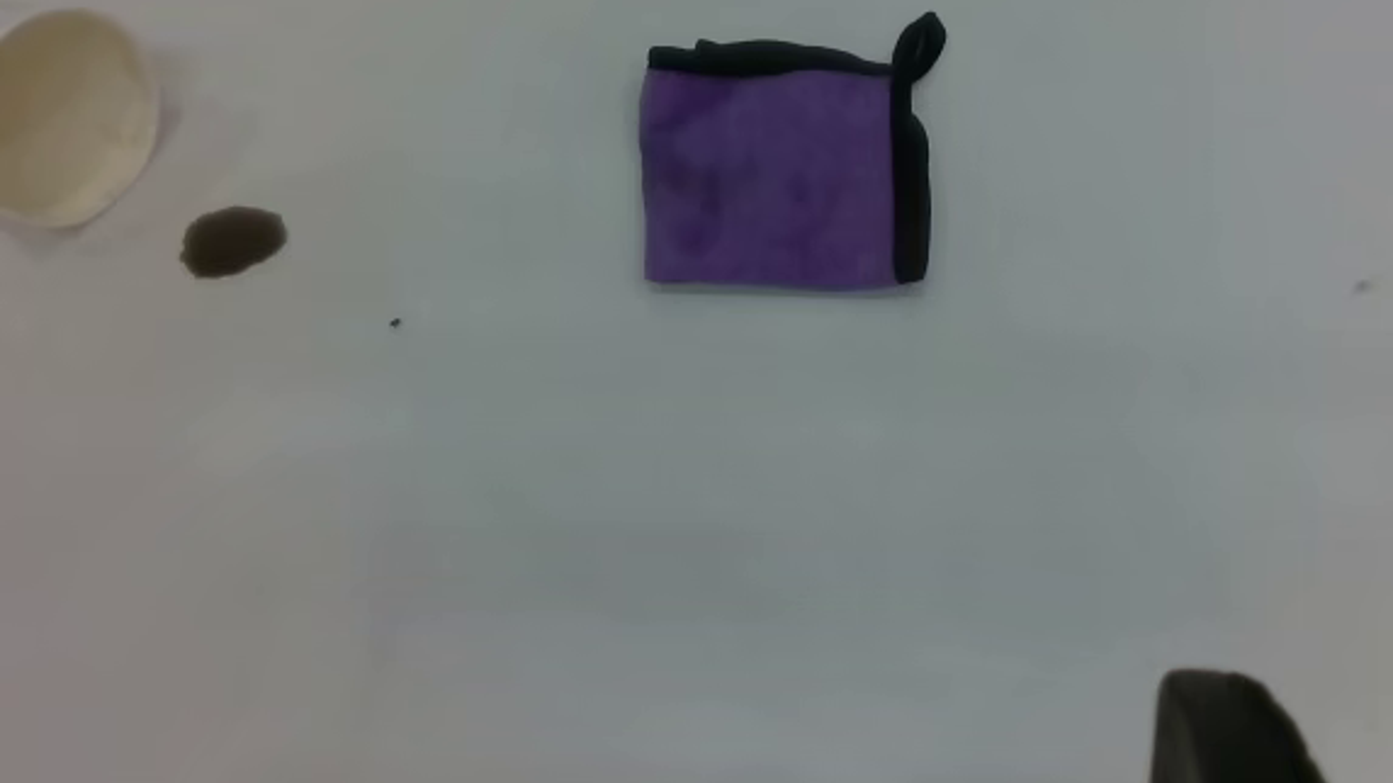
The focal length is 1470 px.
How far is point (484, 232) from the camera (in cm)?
60.0
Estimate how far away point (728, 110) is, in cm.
62.0
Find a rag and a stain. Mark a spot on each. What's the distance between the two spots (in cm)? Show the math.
Rag: pixel (779, 173), depth ≈ 60.3 cm
Stain: pixel (234, 241), depth ≈ 60.4 cm
Difference in the image plane ≈ 22.3 cm
Depth difference = 60.4 − 60.3 = 0.1 cm
Total distance = √(difference in the image plane² + depth difference²) = √(22.3² + 0.1²) = 22.3 cm
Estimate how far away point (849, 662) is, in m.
0.498
